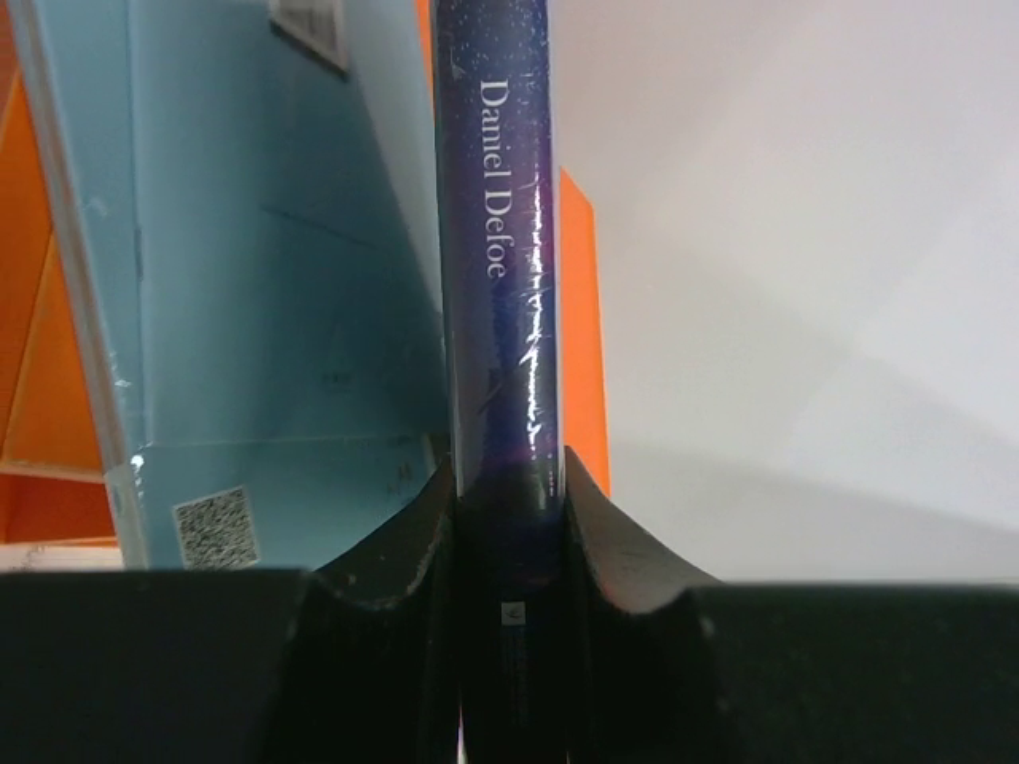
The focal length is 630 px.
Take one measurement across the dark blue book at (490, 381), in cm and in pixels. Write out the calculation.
Actual span ≈ 1.8 cm
Edges: (451, 383), (557, 378)
Span in the image = √((557 − 451)² + (383 − 378)²) = 106 px
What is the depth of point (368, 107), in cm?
22.5
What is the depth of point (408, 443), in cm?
21.6
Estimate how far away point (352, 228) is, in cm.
20.7
